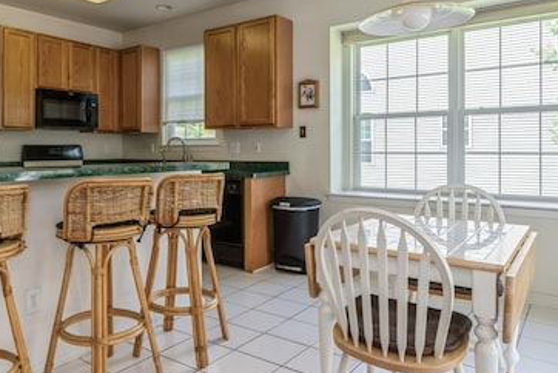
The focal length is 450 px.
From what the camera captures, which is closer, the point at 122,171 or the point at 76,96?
the point at 122,171

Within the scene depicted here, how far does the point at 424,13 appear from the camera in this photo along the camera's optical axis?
198 centimetres

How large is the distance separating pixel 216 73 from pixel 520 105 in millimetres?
2636

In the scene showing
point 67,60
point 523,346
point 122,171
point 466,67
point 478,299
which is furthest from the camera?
point 67,60

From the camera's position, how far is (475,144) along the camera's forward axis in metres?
3.83

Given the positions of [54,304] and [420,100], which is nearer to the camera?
[54,304]

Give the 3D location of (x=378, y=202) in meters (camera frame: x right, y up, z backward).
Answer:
(0.82, -0.12, -4.02)

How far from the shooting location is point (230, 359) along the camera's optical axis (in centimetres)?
246

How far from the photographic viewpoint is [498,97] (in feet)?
12.2

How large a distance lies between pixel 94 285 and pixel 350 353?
3.47ft

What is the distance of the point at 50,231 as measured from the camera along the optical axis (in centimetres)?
215

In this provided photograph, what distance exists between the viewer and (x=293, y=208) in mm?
4072

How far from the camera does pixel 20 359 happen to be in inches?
65.6

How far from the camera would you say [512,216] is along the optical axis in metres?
3.58

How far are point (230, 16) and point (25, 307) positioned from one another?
11.9ft

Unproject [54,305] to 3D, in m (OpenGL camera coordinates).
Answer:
(-1.15, -0.61, -2.21)

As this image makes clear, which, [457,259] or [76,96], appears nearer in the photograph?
[457,259]

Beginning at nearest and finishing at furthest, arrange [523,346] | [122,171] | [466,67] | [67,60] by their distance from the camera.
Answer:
[122,171] < [523,346] < [466,67] < [67,60]

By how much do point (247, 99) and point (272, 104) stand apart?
0.94 ft

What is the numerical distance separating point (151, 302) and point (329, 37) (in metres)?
2.83

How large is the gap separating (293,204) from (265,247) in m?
0.54

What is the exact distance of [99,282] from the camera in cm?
188

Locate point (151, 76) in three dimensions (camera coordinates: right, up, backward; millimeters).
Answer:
(-1558, 1342, -5171)
